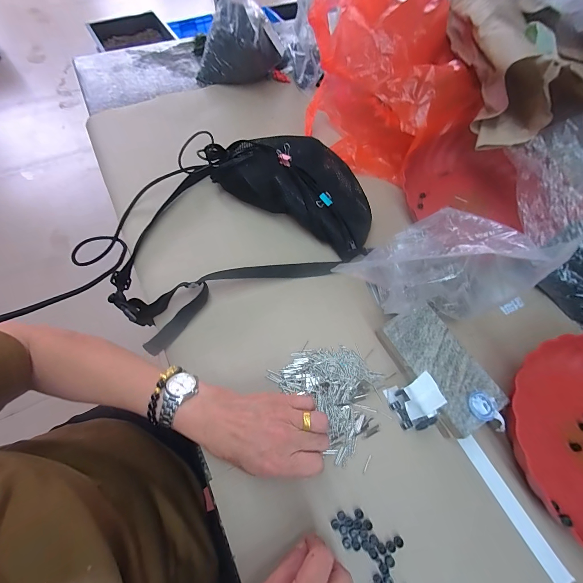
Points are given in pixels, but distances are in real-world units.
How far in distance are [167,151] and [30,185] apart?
49.89 inches

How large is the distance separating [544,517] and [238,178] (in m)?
0.562

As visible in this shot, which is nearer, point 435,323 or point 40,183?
point 435,323

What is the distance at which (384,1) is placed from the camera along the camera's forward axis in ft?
1.450

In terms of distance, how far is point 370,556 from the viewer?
0.293 m

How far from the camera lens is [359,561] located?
0.290m

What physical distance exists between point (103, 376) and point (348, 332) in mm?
295

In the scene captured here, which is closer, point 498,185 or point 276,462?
point 276,462

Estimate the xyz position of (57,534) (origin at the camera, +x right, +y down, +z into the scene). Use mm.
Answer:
(-159, 165, 197)

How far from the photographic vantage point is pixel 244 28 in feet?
1.798

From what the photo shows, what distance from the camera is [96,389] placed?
0.994 ft

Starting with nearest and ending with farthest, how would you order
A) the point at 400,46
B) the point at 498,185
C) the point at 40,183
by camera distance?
the point at 400,46 < the point at 498,185 < the point at 40,183

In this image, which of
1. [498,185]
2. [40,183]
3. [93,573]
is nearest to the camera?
[93,573]

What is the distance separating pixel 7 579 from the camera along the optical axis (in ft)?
0.569

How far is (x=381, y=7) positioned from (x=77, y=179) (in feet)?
5.127

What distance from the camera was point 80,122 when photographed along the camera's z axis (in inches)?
65.44

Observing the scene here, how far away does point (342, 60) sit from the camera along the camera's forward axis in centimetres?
45.8

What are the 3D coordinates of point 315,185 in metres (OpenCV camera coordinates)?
(0.035, -0.155, 0.424)

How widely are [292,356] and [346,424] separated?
0.105 metres

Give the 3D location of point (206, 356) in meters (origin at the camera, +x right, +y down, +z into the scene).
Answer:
(-0.109, 0.083, 0.371)

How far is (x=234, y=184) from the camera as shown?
18.15 inches

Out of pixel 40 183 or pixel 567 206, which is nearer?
pixel 567 206

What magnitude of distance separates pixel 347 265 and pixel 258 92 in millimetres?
559
